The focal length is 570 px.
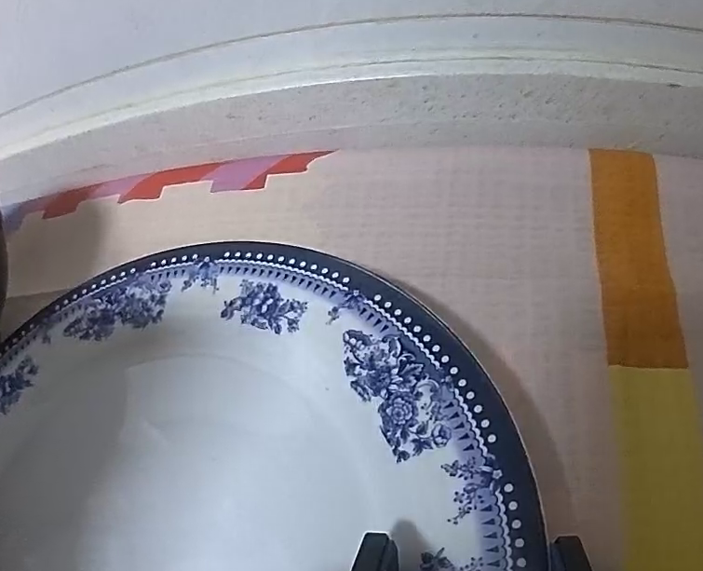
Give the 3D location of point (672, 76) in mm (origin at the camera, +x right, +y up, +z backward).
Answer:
(112, 83, -180)

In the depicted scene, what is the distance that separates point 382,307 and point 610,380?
2.52 inches

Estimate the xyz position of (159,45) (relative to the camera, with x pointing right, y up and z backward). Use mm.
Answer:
(-86, 105, -225)

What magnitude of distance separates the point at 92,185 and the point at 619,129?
0.23m

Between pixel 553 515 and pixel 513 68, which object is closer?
pixel 553 515

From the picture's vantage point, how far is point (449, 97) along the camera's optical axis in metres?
0.20

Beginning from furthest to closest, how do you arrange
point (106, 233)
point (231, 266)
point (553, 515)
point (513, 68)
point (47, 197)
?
point (47, 197) → point (106, 233) → point (513, 68) → point (231, 266) → point (553, 515)

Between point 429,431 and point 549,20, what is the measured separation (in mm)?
156

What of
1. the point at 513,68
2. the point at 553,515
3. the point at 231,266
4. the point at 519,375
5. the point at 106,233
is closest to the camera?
the point at 553,515

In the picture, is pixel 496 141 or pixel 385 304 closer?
pixel 385 304

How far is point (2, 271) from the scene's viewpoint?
187 mm

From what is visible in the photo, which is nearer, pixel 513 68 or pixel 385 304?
pixel 385 304

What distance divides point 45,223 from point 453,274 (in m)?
0.20

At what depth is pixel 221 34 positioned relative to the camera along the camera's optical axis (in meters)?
0.22

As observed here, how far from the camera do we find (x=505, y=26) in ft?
0.64

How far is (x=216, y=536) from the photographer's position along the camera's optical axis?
130 mm

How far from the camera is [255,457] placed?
0.462 feet

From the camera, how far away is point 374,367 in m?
0.14

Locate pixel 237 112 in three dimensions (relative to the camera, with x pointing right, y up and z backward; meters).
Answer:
(-0.048, 0.072, -0.227)

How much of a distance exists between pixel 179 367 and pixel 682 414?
143 mm

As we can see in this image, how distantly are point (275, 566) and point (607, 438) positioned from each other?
0.288 feet

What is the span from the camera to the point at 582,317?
156 mm

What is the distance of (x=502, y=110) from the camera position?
0.663 ft
